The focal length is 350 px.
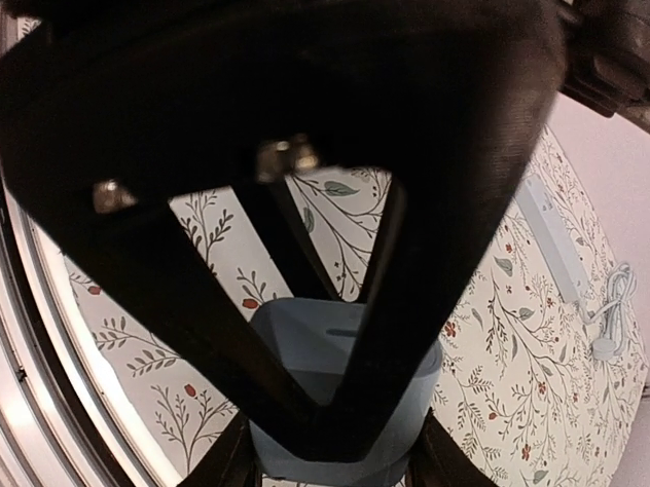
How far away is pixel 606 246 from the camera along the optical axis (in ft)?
1.64

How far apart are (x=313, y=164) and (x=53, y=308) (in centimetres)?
22.5

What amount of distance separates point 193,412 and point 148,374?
1.44 inches

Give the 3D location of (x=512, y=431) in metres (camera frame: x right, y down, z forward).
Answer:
(0.190, 0.191, 0.285)

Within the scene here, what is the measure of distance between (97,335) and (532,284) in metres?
0.42

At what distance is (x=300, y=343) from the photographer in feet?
0.23

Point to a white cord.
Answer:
[614, 304]

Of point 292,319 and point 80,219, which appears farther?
point 292,319

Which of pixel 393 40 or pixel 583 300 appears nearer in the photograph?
pixel 393 40

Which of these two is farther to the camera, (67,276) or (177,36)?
(67,276)

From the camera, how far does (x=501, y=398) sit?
0.29m

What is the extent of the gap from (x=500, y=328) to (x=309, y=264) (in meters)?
0.29

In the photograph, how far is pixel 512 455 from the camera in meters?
0.28

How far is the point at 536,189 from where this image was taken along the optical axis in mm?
377

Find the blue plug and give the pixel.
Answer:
(341,350)

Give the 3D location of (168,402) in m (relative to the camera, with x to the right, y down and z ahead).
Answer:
(-0.097, 0.098, 0.186)

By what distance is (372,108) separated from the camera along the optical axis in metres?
0.03

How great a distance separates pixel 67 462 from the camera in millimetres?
144

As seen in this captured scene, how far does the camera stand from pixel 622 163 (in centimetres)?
43.9
